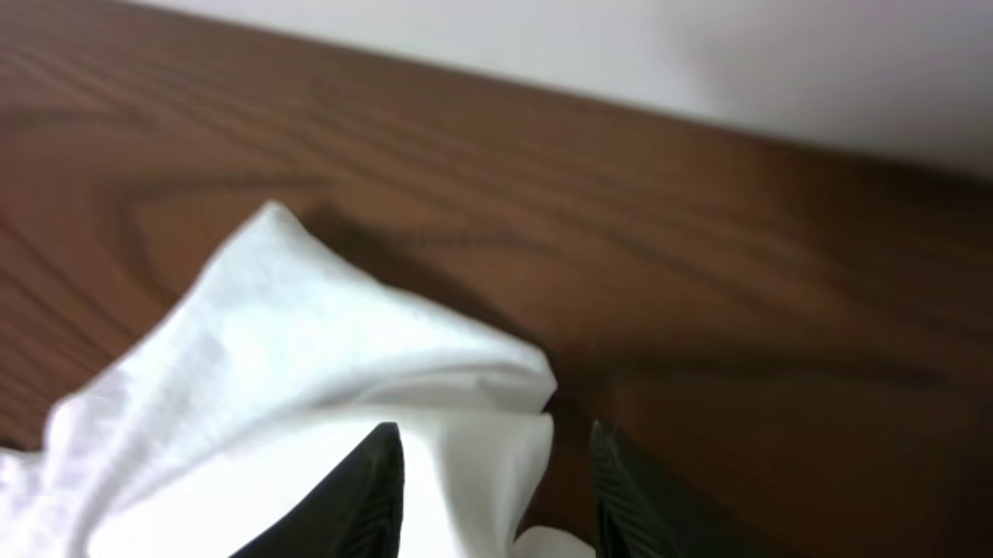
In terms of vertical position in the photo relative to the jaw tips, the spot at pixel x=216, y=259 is further up.
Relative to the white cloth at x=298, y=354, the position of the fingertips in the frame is lower.
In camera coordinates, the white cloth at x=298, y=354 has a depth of 15.3 cm.
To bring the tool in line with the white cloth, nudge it left.
